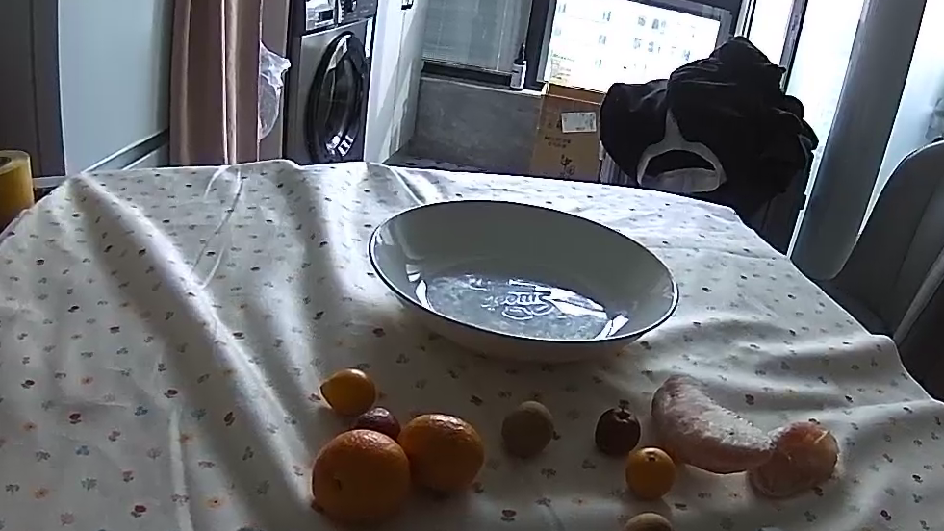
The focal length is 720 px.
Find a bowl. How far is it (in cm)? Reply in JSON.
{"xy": [522, 247], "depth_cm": 54.6}
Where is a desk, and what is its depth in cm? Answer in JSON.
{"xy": [89, 377], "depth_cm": 35.8}
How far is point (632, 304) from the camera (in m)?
0.496
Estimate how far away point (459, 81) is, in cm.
293.2
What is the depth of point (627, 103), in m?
1.415
